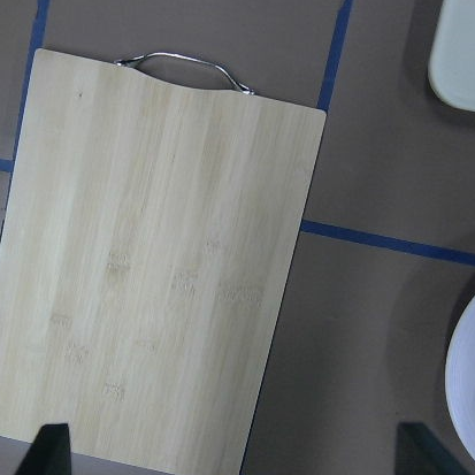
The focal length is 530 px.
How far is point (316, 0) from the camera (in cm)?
43.1
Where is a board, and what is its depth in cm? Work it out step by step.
Location: (156, 199)
Edges: (97, 457), (180, 86)
Size in pixels = sqrt((180 - 97)**2 + (457 - 86)**2) = 380 px
Actual size ~ 32.5 cm
Depth = focal length * actual size / size in pixels = 530 * 32.5 / 380 = 45.3 cm
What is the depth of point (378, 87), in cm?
43.7
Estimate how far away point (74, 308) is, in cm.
45.5
